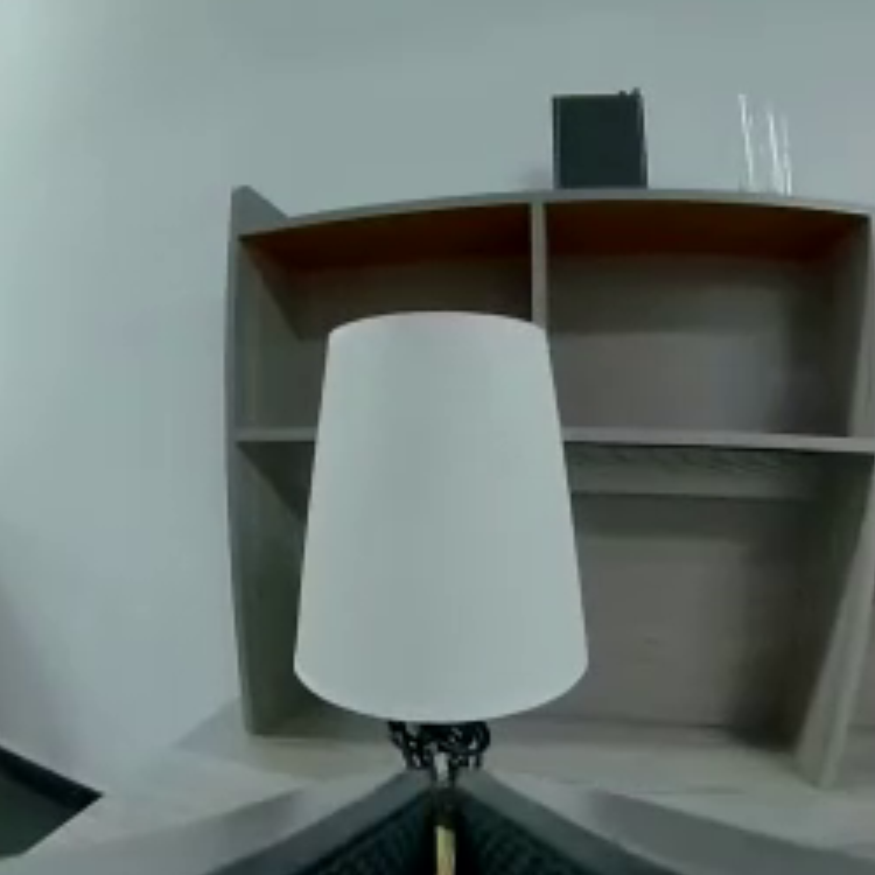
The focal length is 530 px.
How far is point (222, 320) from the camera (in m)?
0.667
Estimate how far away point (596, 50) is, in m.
0.507
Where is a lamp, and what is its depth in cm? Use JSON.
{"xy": [442, 516], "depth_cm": 21.4}
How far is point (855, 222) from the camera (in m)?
0.367
